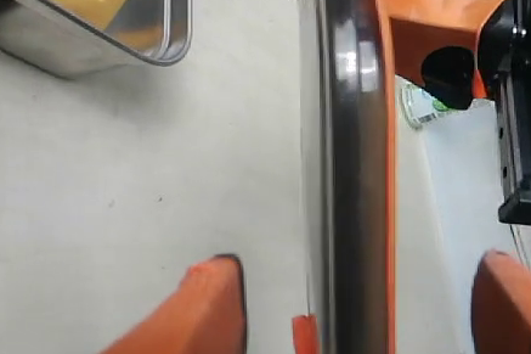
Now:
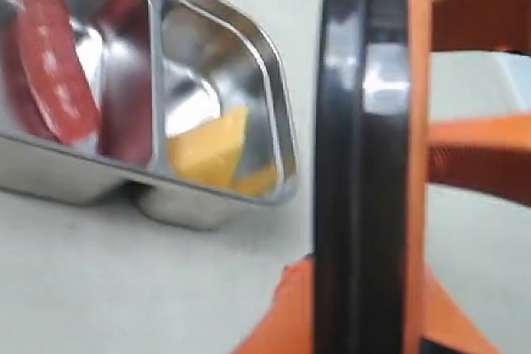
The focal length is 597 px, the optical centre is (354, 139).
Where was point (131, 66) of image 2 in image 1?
out of view
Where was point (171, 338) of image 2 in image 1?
[2, 183]
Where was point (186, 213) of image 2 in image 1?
[46, 49]
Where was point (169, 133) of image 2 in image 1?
out of view
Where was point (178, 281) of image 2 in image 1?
[20, 124]
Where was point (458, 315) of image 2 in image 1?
moved
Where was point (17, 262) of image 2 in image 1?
out of view
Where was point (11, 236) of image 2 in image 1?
out of view
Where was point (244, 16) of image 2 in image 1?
out of view
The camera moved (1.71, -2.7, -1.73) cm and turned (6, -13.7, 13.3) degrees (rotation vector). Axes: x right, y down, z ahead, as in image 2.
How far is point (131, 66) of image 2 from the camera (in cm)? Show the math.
Same point in image 1: out of view, so can't triangulate
Depth ≈ 37.0 cm
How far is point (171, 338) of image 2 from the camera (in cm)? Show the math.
Same point in image 1: (2, 183)
Lens distortion: small
Without the rotation = (2, 183) rotated by (-6, 13.7, -13.3) degrees = (192, 297)
Disparity in y = 297 - 338 = -41 px
Pixels from centre = 297 - 139 = 158 px
Depth = (focal length · move down - pixels from centre · move ahead) / disparity = (597 · (-2.7) - 158 · (-1.73)) / (-41) = (-1611.9 - (-273.34)) / (-41) = -1338.56 / (-41) = 32.6 cm
